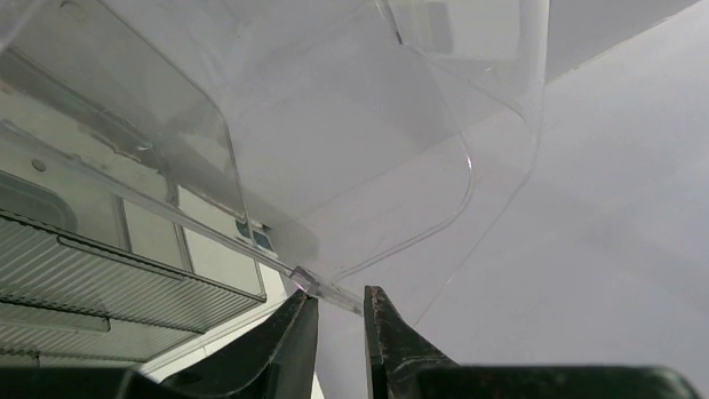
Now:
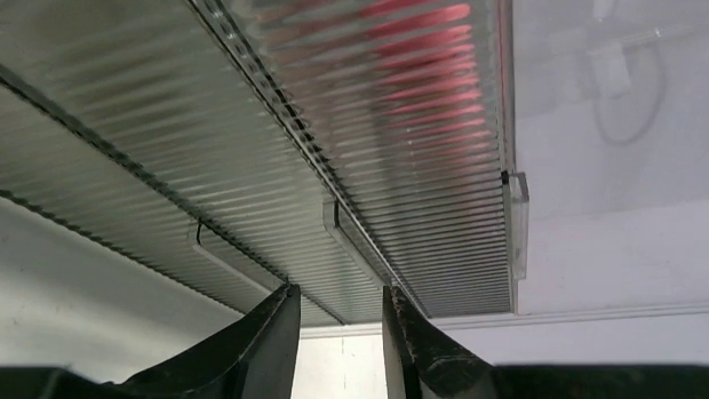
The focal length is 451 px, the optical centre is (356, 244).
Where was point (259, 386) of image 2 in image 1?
on the gripper
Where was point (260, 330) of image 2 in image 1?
on the gripper
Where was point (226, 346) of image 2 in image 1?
on the gripper
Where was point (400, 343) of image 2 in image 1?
on the gripper
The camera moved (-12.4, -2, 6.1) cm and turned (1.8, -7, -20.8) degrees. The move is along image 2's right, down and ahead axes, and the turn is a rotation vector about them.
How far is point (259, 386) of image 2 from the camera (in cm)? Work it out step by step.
Same point in image 1: it moves with the camera, so can't triangulate
Estimated depth ≈ 9.7 cm
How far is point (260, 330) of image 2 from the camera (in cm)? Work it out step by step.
Same point in image 1: it moves with the camera, so can't triangulate
Estimated depth ≈ 10.1 cm
